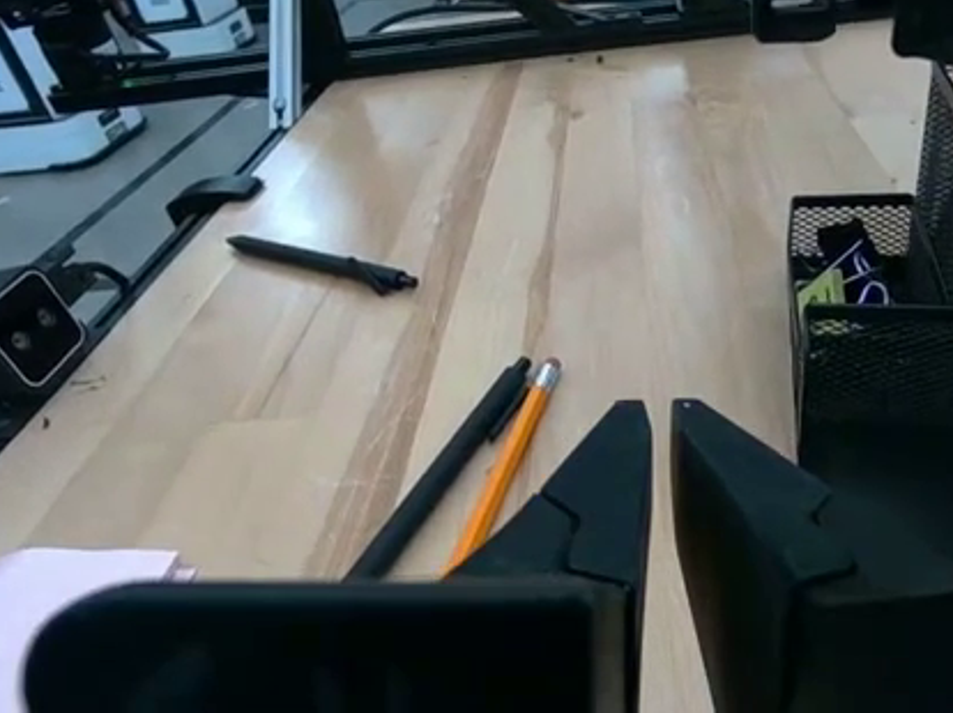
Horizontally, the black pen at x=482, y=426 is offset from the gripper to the left.
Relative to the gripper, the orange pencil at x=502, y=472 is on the left.
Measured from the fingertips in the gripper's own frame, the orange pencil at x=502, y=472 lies 3.8 cm to the left, 9.4 cm down and 13.0 cm forward.
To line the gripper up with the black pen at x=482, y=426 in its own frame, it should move 4.9 cm to the left and 8.9 cm down.
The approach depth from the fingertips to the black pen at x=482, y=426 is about 15.4 cm.
